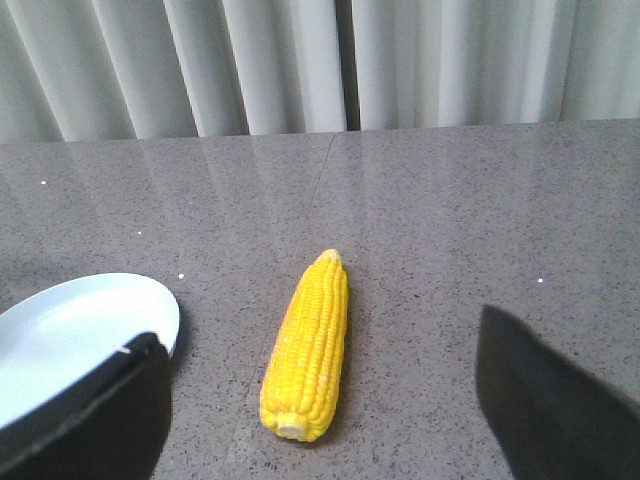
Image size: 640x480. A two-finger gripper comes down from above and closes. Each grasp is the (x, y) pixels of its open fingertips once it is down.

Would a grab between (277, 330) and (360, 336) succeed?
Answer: Yes

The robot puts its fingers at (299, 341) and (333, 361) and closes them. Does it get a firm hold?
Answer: No

